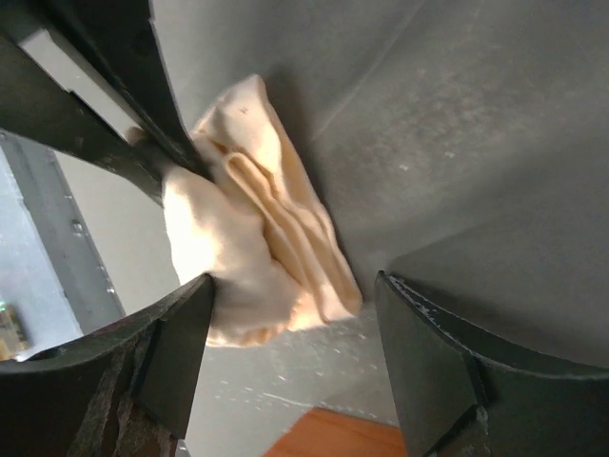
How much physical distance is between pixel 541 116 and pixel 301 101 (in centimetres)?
8.5

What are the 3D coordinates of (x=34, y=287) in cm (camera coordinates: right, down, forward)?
(-35.1, 7.2, 48.0)

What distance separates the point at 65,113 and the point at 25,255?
18.84 inches

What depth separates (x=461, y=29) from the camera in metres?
0.11

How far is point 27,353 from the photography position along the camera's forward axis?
61.8cm

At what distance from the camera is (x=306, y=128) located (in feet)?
0.50

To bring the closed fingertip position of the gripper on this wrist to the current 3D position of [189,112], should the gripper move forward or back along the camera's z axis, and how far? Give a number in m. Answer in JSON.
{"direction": "forward", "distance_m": 0.048}

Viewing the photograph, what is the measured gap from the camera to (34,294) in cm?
49.0

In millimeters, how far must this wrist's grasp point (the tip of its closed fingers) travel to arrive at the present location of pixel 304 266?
9

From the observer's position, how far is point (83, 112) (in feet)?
0.33

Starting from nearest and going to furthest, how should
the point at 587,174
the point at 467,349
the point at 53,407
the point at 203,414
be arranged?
the point at 53,407 → the point at 467,349 → the point at 587,174 → the point at 203,414

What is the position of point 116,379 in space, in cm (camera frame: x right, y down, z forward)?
(-3.6, 2.8, 7.0)

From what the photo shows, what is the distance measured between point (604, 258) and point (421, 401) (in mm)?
64

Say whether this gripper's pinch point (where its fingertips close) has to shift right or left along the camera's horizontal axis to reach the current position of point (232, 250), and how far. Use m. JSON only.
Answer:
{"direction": "left", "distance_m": 0.023}

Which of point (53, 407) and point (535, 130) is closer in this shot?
point (53, 407)

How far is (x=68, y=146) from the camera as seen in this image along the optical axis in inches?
4.08

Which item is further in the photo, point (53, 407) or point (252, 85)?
point (252, 85)

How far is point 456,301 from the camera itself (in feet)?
0.44

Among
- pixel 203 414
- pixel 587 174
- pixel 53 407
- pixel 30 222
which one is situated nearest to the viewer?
pixel 53 407

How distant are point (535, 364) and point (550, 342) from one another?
0.06 meters

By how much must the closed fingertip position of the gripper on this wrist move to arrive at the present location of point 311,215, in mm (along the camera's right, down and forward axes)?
(7, -27, 4)

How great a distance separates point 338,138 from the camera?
0.474ft

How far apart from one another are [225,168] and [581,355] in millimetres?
141

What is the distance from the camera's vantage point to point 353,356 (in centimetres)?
17.2

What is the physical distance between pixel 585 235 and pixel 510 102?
0.141ft

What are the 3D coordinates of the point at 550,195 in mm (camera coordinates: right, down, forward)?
(70, -10, 106)

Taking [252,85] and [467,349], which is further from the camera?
[252,85]
